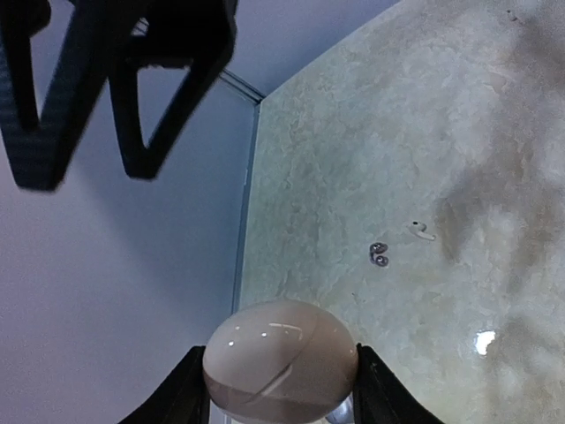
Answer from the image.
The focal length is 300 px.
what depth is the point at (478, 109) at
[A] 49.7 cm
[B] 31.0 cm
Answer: [B] 31.0 cm
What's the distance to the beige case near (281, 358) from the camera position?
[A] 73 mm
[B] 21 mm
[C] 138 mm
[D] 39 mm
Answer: [A] 73 mm
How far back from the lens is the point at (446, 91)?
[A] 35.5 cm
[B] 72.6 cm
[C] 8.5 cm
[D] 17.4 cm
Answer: [A] 35.5 cm
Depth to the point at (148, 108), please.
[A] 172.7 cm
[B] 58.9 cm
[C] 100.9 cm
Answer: [B] 58.9 cm
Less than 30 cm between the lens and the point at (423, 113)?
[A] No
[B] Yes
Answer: [A] No
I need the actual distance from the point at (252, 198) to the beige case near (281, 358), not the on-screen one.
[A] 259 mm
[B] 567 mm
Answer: [B] 567 mm
